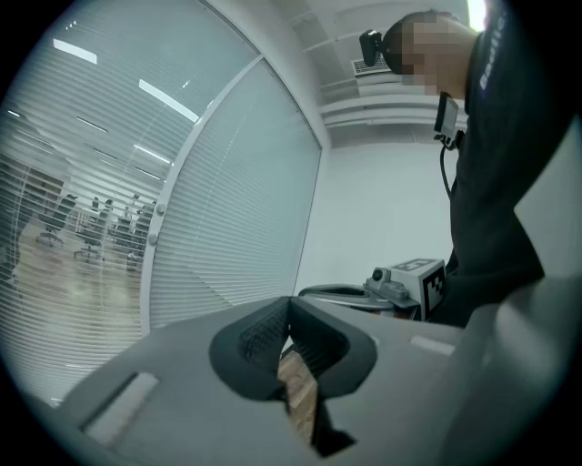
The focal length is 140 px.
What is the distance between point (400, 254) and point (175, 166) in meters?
1.33

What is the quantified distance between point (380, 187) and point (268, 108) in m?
1.06

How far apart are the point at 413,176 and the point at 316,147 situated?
940 mm

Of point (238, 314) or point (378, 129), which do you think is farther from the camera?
point (378, 129)

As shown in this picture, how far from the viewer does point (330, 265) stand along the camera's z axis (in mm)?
1026

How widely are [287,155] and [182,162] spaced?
2.135ft

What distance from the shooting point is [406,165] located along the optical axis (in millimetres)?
1007

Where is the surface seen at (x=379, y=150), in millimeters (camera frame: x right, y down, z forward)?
(921, -853, 1165)

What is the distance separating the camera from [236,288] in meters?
0.61

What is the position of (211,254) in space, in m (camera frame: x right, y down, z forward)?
(-0.319, 0.088, 0.501)

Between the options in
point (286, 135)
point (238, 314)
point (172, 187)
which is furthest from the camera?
point (286, 135)

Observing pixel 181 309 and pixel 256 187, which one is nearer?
pixel 181 309

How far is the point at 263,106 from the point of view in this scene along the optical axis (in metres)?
0.60

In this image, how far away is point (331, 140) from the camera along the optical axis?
4.718 feet

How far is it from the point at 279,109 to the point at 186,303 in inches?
45.03

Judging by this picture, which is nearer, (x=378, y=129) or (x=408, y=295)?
(x=408, y=295)

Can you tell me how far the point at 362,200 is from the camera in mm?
1085

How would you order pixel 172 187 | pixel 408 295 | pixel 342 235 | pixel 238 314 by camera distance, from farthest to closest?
pixel 342 235
pixel 172 187
pixel 408 295
pixel 238 314

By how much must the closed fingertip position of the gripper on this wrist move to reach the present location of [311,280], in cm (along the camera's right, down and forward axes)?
(14.9, 32.5, 92.1)

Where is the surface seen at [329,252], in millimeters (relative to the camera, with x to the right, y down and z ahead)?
(303, 161, 1059)

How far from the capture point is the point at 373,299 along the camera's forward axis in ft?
0.52

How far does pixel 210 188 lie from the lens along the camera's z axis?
0.47 metres

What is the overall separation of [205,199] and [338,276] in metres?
0.97

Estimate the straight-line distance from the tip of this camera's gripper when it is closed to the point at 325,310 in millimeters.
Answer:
36

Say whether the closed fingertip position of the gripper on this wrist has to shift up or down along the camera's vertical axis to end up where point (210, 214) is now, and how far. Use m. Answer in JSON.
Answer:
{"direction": "up", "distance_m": 0.123}

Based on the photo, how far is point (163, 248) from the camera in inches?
13.55

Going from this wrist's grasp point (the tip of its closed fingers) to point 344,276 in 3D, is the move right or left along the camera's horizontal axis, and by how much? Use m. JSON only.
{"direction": "right", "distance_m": 0.387}
